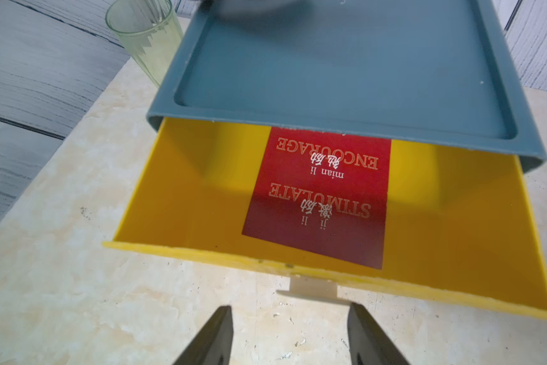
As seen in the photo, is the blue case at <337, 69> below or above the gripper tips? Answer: above
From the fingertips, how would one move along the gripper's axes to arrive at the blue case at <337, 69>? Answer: right 1.0 inches / up 3.5 inches / forward 2.9 inches
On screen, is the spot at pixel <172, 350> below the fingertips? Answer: yes
